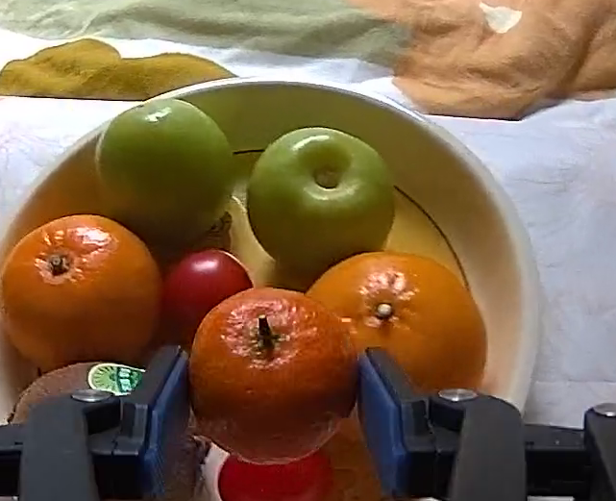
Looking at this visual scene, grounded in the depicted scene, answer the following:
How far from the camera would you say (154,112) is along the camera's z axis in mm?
257

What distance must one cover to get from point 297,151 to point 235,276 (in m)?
0.048

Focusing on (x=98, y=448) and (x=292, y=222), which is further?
(x=292, y=222)

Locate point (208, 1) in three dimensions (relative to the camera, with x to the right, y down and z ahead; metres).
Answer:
(-0.091, -0.230, 0.633)

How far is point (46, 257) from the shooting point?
232 mm

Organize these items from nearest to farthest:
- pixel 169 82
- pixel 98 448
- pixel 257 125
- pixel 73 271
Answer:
pixel 98 448
pixel 73 271
pixel 257 125
pixel 169 82

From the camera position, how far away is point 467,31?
1.929 feet

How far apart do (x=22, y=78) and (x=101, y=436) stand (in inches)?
24.22

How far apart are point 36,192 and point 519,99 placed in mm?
415

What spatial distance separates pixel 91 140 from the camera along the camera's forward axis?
11.07 inches

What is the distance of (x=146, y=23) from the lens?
645 millimetres

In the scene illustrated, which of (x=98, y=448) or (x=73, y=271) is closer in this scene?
(x=98, y=448)

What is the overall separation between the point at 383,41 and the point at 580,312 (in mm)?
383

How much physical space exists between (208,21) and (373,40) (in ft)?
0.504

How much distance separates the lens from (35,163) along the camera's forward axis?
0.323 meters

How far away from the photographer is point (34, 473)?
0.076 meters

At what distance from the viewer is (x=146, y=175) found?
0.255 m

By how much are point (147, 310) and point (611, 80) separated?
0.481 metres

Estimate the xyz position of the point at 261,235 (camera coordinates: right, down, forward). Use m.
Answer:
(-0.016, -0.005, 0.251)

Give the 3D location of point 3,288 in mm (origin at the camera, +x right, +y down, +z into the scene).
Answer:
(-106, 15, 236)

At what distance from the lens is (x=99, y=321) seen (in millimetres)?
229

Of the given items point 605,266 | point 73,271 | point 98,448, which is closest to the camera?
point 98,448

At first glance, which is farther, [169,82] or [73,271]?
[169,82]
